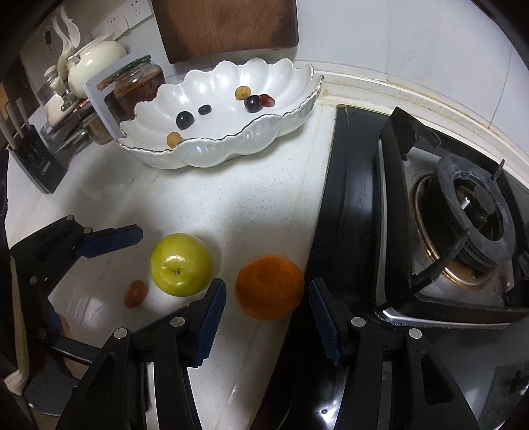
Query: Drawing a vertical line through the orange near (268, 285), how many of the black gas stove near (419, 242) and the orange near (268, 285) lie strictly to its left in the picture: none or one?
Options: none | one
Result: none
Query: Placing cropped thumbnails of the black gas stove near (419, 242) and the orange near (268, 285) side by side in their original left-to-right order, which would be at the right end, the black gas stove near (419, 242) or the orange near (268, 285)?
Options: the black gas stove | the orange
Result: the black gas stove
